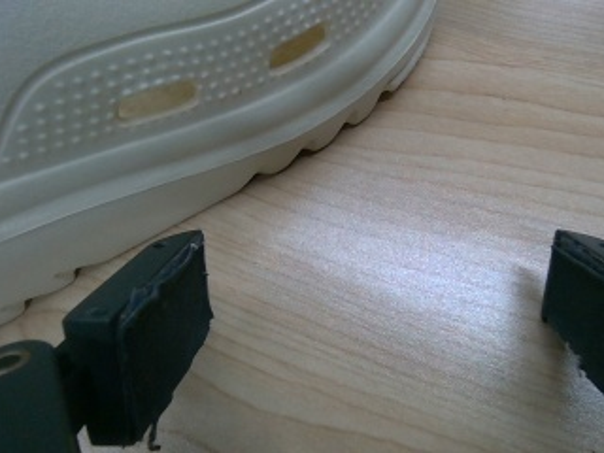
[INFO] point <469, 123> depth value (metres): 0.12
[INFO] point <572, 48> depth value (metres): 0.13
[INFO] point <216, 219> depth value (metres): 0.13
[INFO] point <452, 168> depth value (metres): 0.12
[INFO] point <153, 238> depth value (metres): 0.12
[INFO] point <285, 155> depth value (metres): 0.12
